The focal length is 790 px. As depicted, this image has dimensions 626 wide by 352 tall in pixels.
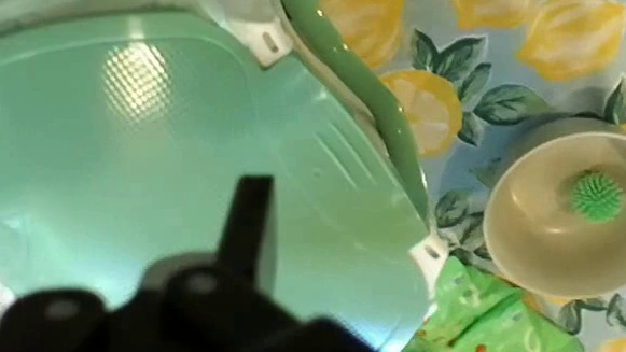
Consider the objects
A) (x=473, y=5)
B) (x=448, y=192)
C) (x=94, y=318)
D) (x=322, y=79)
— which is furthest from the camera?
(x=448, y=192)

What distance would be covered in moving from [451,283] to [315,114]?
1.210 feet

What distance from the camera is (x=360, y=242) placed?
380 mm

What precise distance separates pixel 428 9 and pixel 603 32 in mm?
131

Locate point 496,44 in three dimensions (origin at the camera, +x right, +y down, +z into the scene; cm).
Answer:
(13.6, -9.8, 57.8)

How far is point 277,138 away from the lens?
1.160 feet

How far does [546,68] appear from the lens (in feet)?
1.923

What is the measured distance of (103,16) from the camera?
13.29 inches

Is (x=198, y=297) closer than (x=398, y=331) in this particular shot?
Yes

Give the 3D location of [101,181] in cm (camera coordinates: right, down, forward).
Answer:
(-9.9, 0.2, 37.8)

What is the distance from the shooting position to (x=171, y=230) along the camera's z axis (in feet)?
1.268

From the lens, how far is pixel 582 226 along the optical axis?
0.631 metres

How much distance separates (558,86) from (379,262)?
281 mm

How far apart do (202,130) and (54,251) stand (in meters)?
0.108

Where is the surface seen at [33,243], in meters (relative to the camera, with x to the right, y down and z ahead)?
(-0.138, 0.033, 0.402)

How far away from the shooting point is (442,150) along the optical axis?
628 mm

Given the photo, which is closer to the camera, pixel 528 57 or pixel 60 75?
pixel 60 75

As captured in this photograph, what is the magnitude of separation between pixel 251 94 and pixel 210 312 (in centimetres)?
23.9

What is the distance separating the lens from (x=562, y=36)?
572 millimetres

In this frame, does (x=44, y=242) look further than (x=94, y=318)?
Yes

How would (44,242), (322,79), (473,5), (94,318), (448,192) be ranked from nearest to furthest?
(94,318) < (322,79) < (44,242) < (473,5) < (448,192)

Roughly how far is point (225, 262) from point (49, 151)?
0.890ft

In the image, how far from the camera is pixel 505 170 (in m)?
0.567
